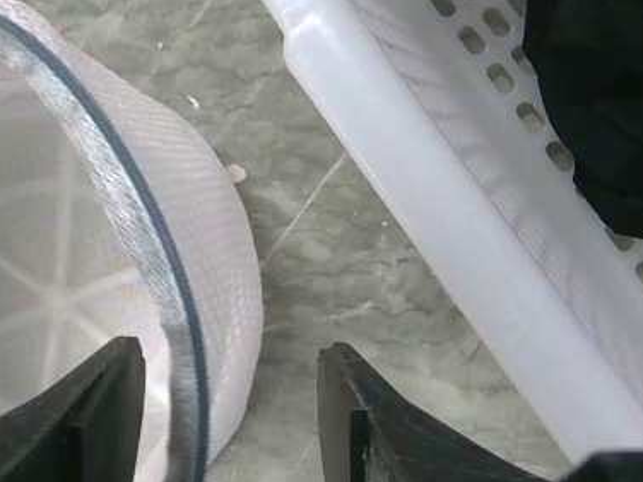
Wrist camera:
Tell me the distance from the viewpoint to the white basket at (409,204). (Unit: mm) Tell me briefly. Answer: Around 155 millimeters.
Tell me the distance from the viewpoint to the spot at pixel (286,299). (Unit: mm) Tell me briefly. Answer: Around 262 millimeters.
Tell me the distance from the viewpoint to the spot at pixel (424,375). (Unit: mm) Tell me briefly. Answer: Around 257 millimeters.
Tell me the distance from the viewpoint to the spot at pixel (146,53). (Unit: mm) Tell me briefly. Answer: Around 268 millimeters.
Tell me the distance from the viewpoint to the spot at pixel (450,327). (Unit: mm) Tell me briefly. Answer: Around 256 millimeters.
